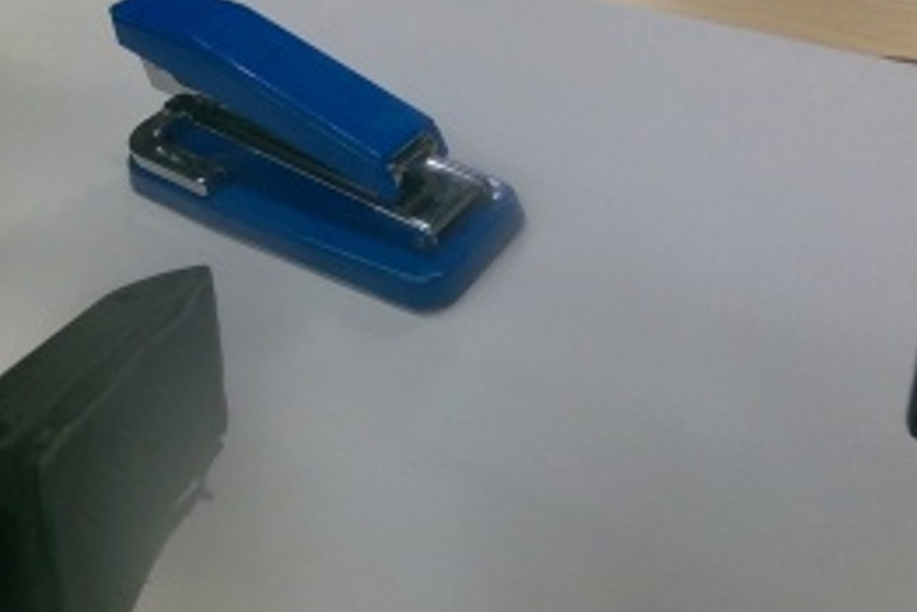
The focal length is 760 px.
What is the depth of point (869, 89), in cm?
26.3
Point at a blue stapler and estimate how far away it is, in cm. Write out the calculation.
Location: (281, 152)
Opposite edges: (253, 244), (342, 65)
Apparent size = √((342 − 253)² + (244 − 65)²) = 200 px
True size ≈ 5.9 cm
Depth = focal length × true size ÷ apparent size = 760 × 5.9 ÷ 200 = 22.4 cm
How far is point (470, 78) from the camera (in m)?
0.29
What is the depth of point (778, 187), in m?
0.23
